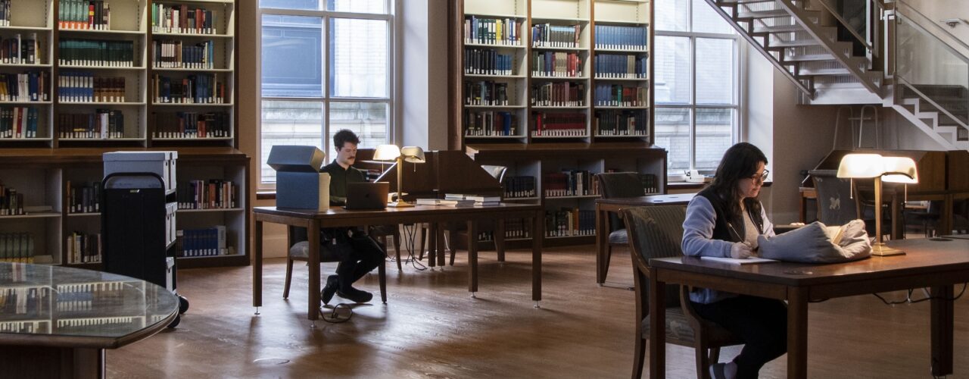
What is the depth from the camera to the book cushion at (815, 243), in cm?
346.9
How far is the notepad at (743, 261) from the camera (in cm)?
347.7
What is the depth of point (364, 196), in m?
5.852
